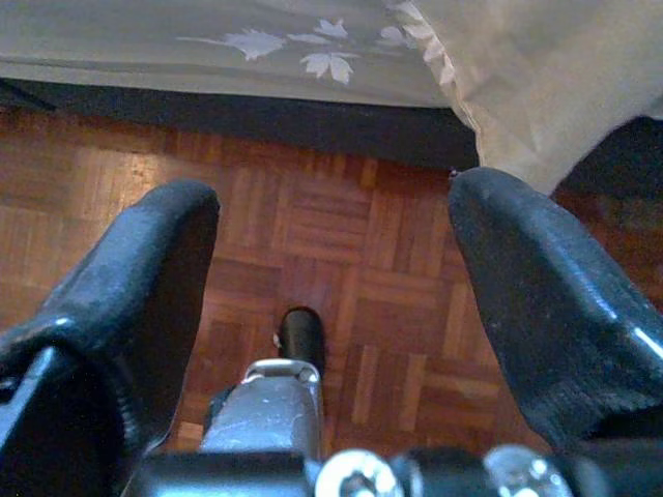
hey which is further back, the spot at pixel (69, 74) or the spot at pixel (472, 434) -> The spot at pixel (472, 434).
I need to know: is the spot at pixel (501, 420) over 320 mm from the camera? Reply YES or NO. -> YES.
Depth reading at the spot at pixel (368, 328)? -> 684 mm.
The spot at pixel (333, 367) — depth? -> 692 mm.
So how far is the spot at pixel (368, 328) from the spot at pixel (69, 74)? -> 522 mm.
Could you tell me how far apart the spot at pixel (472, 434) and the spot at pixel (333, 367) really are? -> 250 mm.
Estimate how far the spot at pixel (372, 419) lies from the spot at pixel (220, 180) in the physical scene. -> 464 mm.
